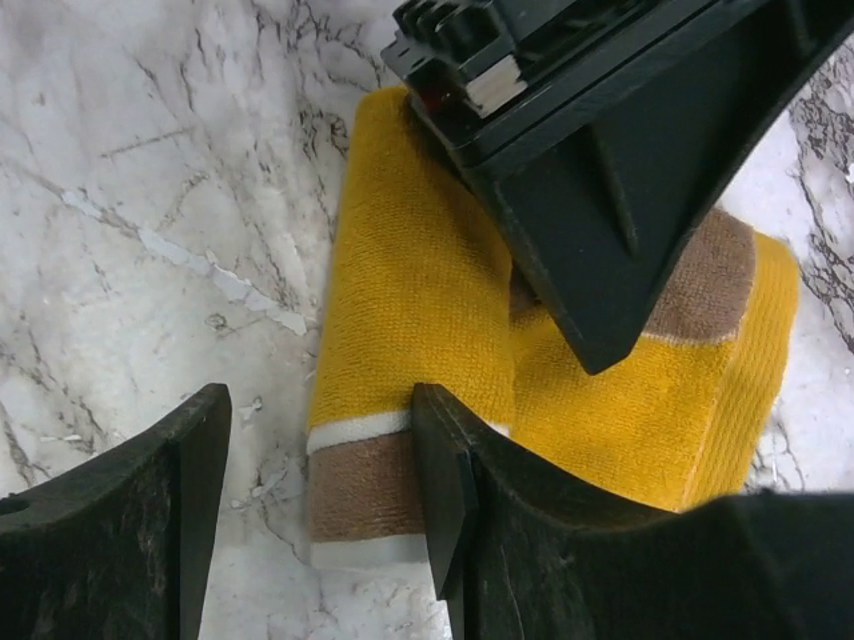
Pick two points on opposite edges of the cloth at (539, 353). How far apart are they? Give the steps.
Actual size ≈ 13.8 cm
Opposite edges: (325, 322), (778, 389)
Size in pixels = sqrt((778 - 325)^2 + (389 - 322)^2) = 458 px
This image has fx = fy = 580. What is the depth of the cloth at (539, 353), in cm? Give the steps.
Distance from the camera = focal length * actual size / size in pixels = 580 * 13.8 / 458 = 17.5 cm
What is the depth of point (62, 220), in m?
0.186
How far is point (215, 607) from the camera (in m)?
0.178
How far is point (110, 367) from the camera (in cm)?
18.2
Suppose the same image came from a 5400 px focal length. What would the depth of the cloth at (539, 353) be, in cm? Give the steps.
Distance from the camera = focal length * actual size / size in pixels = 5400 * 13.8 / 458 = 162.7 cm
